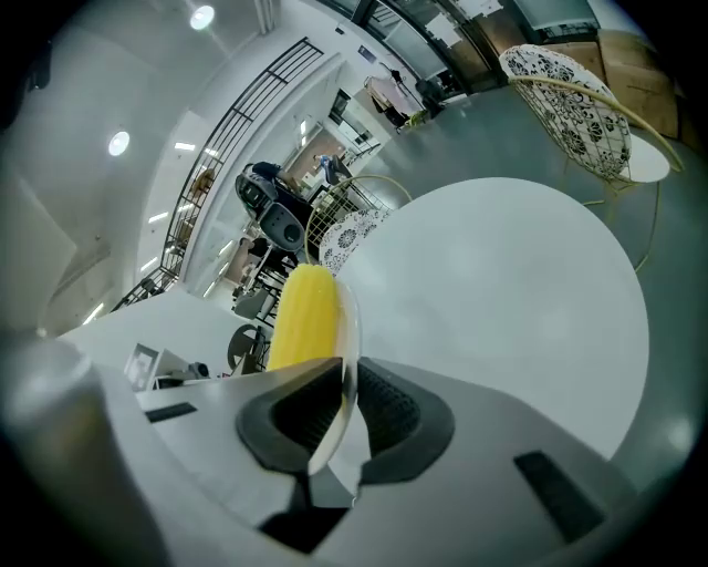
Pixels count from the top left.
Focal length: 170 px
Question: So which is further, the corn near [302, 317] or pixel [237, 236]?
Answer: Pixel [237, 236] lies farther out.

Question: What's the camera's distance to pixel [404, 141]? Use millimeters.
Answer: That's 2801 millimeters.

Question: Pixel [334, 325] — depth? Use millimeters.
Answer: Maybe 129 millimeters.

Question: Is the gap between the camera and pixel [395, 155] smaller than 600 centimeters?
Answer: yes

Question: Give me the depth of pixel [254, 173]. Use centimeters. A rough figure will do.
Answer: It's about 130 centimeters away.

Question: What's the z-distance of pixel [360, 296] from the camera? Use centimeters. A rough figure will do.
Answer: Roughly 32 centimeters from the viewpoint.

